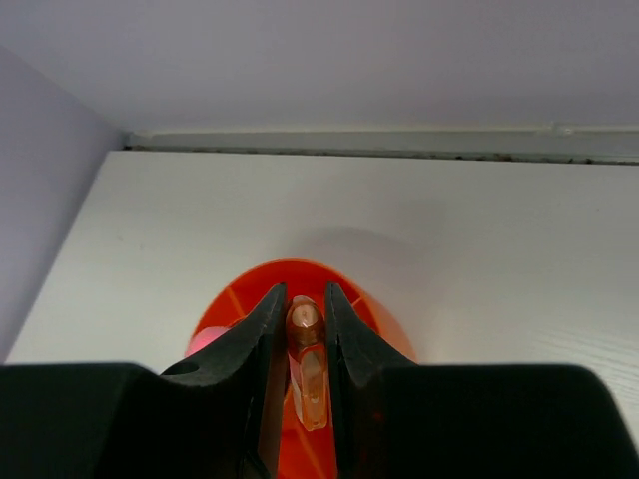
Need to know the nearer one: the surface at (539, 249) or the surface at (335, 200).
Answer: The surface at (539, 249)
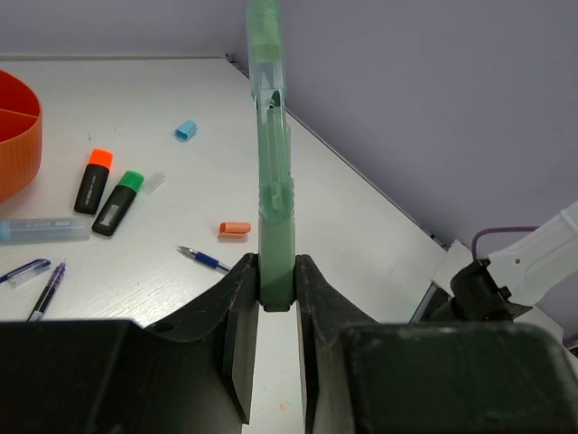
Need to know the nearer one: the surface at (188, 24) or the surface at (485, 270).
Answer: The surface at (485, 270)
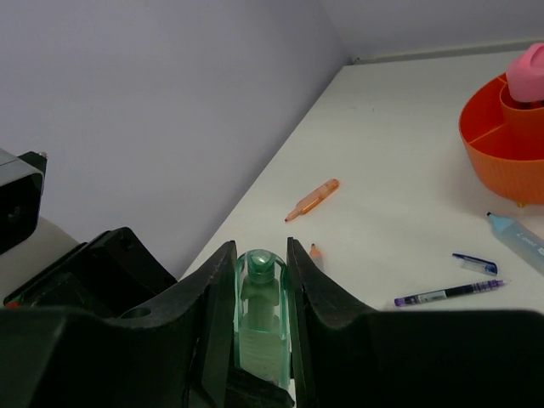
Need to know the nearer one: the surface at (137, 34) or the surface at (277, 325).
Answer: The surface at (277, 325)
